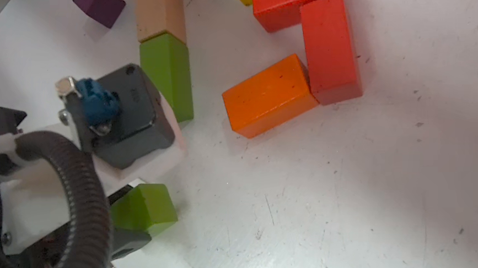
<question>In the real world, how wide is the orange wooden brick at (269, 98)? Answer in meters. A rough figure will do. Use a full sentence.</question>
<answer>The orange wooden brick at (269, 98) is approximately 0.04 m in width.</answer>
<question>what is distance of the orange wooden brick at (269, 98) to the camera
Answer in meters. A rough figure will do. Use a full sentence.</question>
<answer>In this image, the depth of the orange wooden brick at (269, 98) is roughly 0.25 m.</answer>
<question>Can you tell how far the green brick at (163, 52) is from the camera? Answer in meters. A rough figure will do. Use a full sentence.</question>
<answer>The green brick at (163, 52) sits 0.30 m from the camera.</answer>
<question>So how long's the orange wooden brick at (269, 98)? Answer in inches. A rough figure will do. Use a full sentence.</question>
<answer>In real life, the orange wooden brick at (269, 98) is about 2 in long.</answer>
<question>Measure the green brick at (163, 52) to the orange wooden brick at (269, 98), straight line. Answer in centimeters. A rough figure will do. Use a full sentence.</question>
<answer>The 3D distance between the green brick at (163, 52) and the orange wooden brick at (269, 98) comes to 10 cm.</answer>
